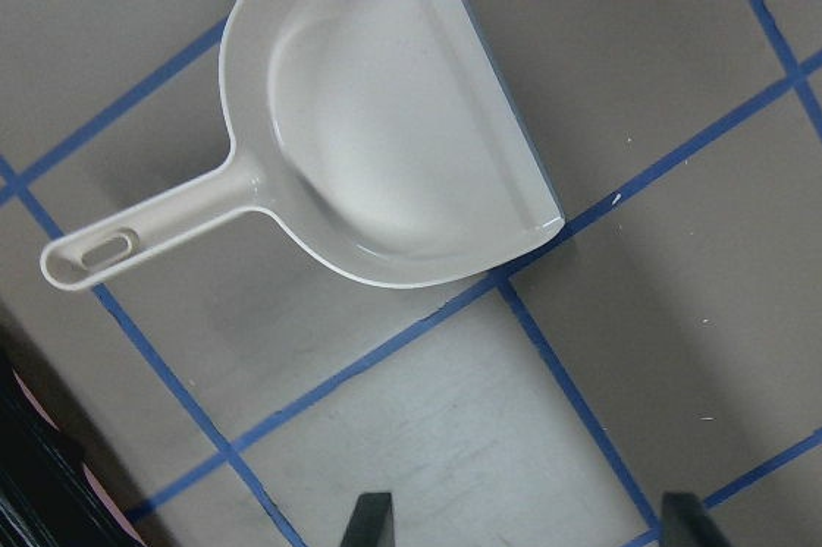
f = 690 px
Query: left/right distance from the fingertips to the dustpan handle
I need it in mm.
Result: 223 mm left.
Query: Moving forward 400 mm along where it's aimed, does the hand stay short of the dustpan handle? Reply YES or NO.
Result: NO.
Query: tell me up or down in the wrist image to point at the dustpan handle
Result: Up.
